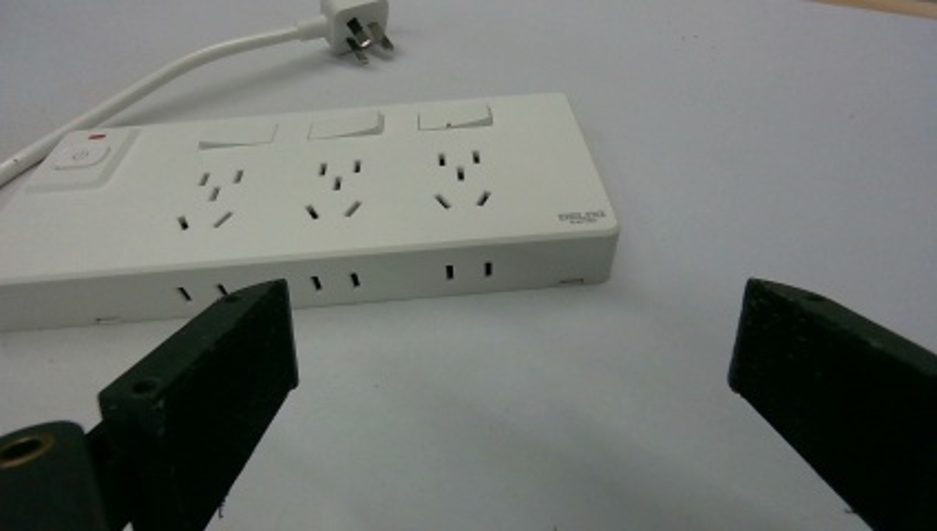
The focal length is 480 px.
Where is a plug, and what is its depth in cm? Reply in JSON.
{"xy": [352, 38], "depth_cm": 28.1}
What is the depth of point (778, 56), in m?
0.267
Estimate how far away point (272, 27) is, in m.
0.323
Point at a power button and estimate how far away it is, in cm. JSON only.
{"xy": [82, 155], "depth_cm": 18.5}
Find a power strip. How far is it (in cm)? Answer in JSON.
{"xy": [425, 200], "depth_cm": 16.4}
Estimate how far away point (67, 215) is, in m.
0.166
